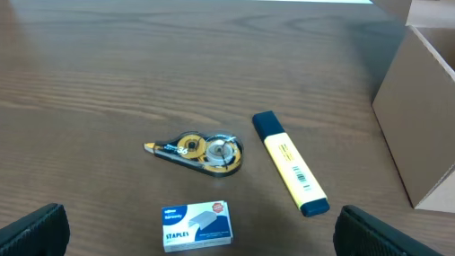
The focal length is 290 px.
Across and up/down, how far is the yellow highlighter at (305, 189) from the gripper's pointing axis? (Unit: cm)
right 8.9, down 8.8
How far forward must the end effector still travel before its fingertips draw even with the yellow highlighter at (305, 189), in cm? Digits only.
12.2
